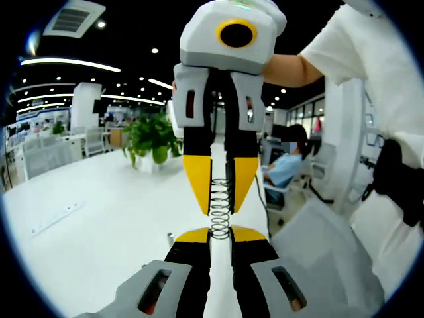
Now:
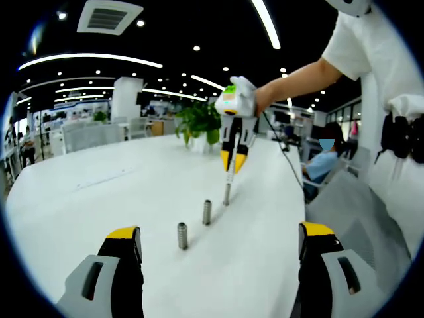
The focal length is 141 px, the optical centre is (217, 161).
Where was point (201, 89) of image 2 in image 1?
[159, 93]
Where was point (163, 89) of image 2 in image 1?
[122, 94]
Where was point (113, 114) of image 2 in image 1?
[72, 124]
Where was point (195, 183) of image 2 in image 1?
[139, 223]
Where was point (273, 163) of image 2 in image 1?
hidden
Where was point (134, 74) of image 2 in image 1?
[92, 80]
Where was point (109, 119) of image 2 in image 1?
[68, 129]
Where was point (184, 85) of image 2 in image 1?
[142, 89]
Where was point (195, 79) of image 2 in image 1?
[153, 83]
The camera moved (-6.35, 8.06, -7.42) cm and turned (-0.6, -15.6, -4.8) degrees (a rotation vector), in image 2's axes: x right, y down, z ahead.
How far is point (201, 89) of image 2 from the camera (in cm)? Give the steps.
Same point in image 1: (159, 93)
Lens distortion: too large to triangulate
Depth ≈ 566.0 cm
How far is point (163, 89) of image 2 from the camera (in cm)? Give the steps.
Same point in image 1: (122, 94)
Lens distortion: too large to triangulate
Depth ≈ 537.4 cm
